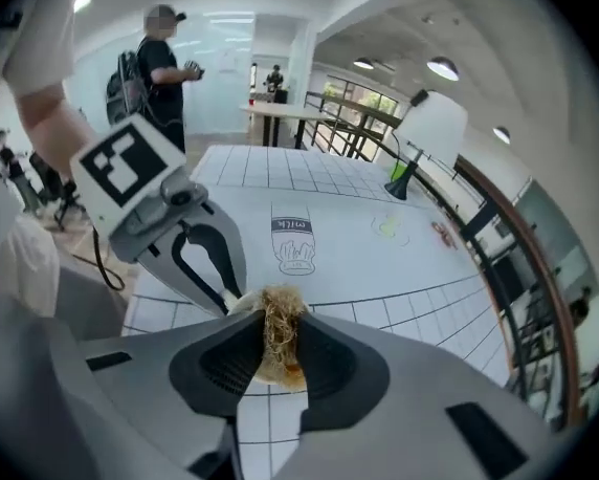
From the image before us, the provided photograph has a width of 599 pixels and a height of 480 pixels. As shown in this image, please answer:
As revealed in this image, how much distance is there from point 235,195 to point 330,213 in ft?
0.79

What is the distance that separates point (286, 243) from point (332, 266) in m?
0.10

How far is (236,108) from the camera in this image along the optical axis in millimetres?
2360

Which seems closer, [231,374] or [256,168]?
[231,374]

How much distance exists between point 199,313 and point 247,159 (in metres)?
0.48

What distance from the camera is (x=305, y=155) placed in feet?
1.91

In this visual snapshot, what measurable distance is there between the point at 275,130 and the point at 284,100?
7.898ft

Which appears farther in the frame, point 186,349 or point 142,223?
point 142,223

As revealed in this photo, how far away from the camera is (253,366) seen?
87 mm

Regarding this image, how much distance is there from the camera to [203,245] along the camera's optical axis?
17.5 centimetres

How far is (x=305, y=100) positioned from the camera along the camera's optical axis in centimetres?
257.2

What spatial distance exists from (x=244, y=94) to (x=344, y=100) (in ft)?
6.61

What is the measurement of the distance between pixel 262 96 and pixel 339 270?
4.92 metres

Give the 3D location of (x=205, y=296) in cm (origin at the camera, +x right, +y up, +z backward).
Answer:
(-8.9, -5.5, -13.2)

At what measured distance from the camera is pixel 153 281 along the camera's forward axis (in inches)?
7.76

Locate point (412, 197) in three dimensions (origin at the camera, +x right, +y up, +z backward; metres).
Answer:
(0.464, 0.170, -0.575)

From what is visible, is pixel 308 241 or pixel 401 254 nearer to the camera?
pixel 308 241

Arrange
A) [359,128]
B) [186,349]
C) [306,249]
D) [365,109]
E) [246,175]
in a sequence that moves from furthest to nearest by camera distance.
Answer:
[359,128] > [365,109] > [246,175] > [306,249] > [186,349]

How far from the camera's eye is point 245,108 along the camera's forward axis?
1187 millimetres

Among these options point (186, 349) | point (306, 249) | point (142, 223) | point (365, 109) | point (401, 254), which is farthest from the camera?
point (365, 109)

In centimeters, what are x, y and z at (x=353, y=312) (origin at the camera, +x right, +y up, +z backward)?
(9.3, -12.3, -25.2)

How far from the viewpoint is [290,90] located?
2.81 m

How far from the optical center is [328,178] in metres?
0.50
